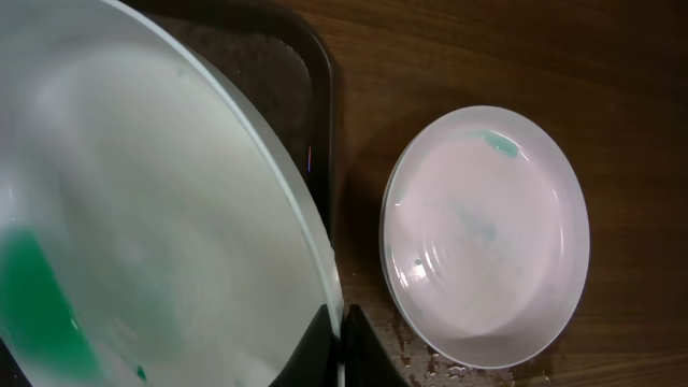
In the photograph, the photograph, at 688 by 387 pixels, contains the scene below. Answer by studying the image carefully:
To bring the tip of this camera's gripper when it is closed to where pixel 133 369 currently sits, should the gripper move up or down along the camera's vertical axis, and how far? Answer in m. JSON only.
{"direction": "down", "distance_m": 0.039}

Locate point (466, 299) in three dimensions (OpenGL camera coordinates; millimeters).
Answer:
(94, -81, -261)

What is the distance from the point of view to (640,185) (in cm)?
34.4

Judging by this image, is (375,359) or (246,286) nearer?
(375,359)

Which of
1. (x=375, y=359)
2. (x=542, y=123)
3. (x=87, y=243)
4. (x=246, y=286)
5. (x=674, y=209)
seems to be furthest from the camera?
(x=674, y=209)

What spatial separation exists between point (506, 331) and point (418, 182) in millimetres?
135

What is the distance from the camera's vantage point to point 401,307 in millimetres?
223

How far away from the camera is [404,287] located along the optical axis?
240 mm

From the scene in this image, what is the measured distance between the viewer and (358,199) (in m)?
0.246

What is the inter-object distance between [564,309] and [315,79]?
257mm

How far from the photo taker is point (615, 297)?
31.7 centimetres

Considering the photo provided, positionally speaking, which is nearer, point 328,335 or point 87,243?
point 328,335

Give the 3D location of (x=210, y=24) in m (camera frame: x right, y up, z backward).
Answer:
(-0.084, 0.108, -0.222)

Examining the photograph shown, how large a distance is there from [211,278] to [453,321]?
0.195m

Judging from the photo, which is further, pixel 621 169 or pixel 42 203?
pixel 621 169

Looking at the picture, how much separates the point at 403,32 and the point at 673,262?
0.354 m

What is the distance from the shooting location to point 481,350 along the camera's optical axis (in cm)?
24.8

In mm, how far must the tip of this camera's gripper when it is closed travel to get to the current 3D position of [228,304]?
47

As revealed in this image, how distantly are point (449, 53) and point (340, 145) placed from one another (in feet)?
0.413

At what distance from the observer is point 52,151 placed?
0.136m

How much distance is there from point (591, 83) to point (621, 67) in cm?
5.1

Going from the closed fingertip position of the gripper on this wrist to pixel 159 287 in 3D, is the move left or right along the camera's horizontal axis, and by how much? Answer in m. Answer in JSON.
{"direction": "left", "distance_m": 0.069}

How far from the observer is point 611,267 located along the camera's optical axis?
1.046ft

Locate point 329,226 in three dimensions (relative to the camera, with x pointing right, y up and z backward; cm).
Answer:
(-0.8, -2.3, -23.7)

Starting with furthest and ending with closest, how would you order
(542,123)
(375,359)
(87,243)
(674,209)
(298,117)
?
(674,209) → (542,123) → (298,117) → (87,243) → (375,359)

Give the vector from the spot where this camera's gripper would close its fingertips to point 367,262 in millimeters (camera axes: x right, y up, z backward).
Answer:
(18, -14, -148)

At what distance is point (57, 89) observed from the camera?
0.128 m
